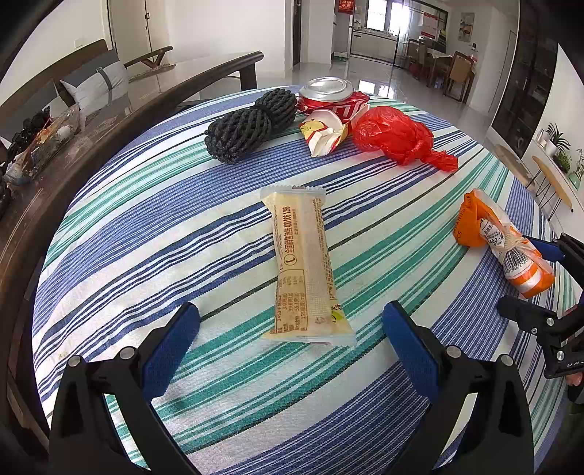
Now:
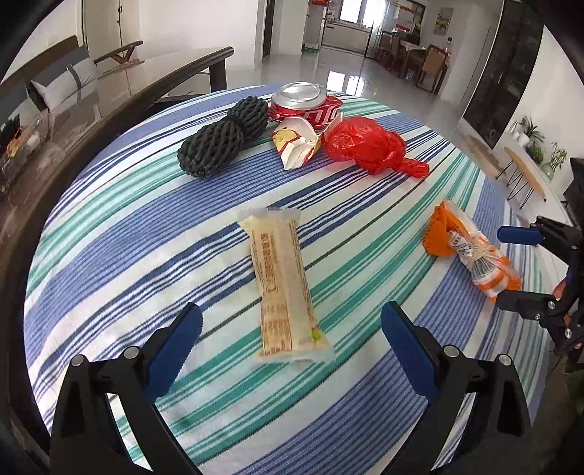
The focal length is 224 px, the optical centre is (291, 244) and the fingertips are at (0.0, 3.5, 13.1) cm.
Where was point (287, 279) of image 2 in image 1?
[308, 253]
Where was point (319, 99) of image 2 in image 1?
[346, 92]
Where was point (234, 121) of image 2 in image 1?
[262, 110]
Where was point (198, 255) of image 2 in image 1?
[218, 231]
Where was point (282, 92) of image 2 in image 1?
[310, 86]
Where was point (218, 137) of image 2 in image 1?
[245, 122]
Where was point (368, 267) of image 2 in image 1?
[396, 253]
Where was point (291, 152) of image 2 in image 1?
[318, 141]
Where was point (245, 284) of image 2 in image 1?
[263, 261]
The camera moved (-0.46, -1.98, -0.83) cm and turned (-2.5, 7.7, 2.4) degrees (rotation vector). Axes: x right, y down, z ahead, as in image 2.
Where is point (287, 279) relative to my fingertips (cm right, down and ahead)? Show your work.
In image 1: (308, 253)
Lens distortion: small
Corrected for the turn = (308, 253) rotated by (2.5, -7.7, -2.4) degrees = (278, 243)
Parallax in y = 243 - 279 = -36 px
Pixels from centre = 243 - 244 = -1 px
Depth = (focal length · move down - pixels from centre · move ahead) / parallax = (224 · (-1.98) - (-1) · (-0.83)) / (-36) = (-443.52 - 0.83) / (-36) = -444.35 / (-36) = 12.3 cm
Right of the camera = (x - centre x) · depth / focal length = (287 - 291) · 12.3 / 224 = -0.2 cm
Down from the camera = (y - centre y) · depth / focal length = (279 - 244) · 12.3 / 224 = 1.9 cm
From the fingertips = (right, down, depth) - fingertips = (-0.2, 1.9, 12.3) - (0.0, 3.5, 13.1) = (-0.2, -1.6, -0.8) cm
Would closing now pinch that exact spot? maybe
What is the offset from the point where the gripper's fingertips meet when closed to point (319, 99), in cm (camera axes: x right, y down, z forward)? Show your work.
In image 1: (346, 92)
Lens distortion: too large to triangulate
Depth ≈ 21.4 cm
Right of the camera ≈ 3.2 cm
Down from the camera ≈ -16.5 cm
From the fingertips = (right, down, depth) - fingertips = (3.2, -16.5, 21.4) - (0.0, 3.5, 13.1) = (3.2, -20.0, 8.3) cm
Would closing now pinch that exact spot? no
